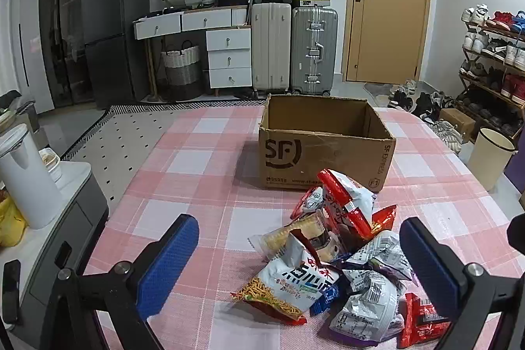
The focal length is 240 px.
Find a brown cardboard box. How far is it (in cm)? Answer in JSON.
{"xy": [306, 134], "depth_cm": 38.7}
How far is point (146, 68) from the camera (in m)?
2.116
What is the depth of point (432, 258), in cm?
7.5
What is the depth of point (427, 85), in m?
2.660
